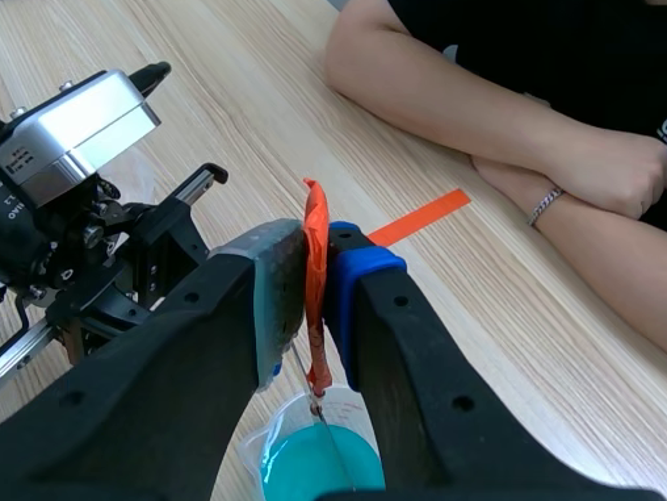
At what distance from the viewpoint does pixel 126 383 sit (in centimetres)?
6.8

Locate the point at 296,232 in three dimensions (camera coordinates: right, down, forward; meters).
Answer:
(-0.008, -0.004, 0.119)

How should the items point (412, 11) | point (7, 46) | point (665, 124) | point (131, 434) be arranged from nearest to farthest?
1. point (131, 434)
2. point (665, 124)
3. point (412, 11)
4. point (7, 46)

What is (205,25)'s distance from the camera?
0.628m

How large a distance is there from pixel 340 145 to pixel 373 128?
46 millimetres

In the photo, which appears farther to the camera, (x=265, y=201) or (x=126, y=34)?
(x=126, y=34)

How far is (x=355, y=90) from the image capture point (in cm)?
53.5

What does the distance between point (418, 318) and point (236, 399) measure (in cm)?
4.0

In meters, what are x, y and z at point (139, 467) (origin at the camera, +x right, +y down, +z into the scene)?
(-0.026, 0.029, 0.071)

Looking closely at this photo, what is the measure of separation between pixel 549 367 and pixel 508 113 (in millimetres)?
228

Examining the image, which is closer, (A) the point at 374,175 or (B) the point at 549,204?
(B) the point at 549,204

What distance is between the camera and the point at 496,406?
2.58 inches

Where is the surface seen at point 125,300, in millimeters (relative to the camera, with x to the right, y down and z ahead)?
(-89, 21, 225)

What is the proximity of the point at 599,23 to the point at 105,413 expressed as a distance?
1.672ft

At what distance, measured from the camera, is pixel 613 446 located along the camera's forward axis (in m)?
0.392

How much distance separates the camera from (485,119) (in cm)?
46.9

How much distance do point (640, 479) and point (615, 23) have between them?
1.233ft

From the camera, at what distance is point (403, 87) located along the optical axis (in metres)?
0.496

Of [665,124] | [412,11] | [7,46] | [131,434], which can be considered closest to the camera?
[131,434]

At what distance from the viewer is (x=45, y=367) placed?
39.1 centimetres

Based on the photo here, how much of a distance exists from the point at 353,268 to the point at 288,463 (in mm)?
281

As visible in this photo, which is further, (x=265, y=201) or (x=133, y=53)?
(x=133, y=53)

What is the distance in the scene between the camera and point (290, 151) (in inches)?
20.81
